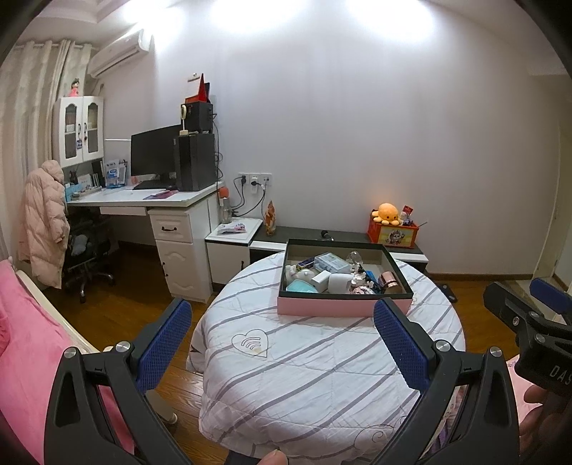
Prompt: How far away from the viewer does the table at (321, 375) sit? Tell me briefly.
Response: 28.7 centimeters, roughly.

Prompt: How far away from the viewer does the surface at (267, 48) sit? Tell me briefly.
Response: 114.8 centimeters, roughly.

Prompt: How far away from the viewer does the surface at (117, 336) sit? Tell me briefly.
Response: 101.4 centimeters, roughly.

Prompt: How far away from the viewer does the surface at (316, 313) sit? Tell me briefly.
Response: 41.1 centimeters, roughly.

Prompt: How far away from the viewer does the surface at (274, 73) sit? Tell me briefly.
Response: 122.8 centimeters, roughly.

